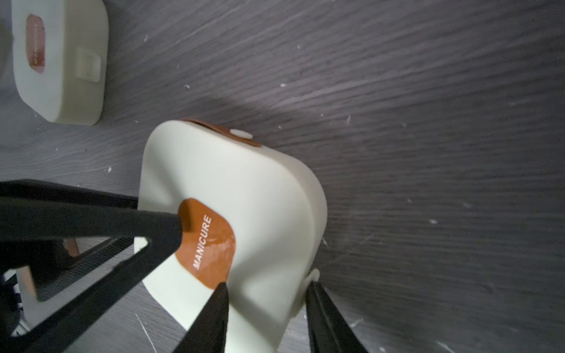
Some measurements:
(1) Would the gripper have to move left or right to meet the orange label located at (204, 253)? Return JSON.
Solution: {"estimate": "left"}
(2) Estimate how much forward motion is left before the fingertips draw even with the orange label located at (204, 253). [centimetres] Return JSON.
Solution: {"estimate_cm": 1}
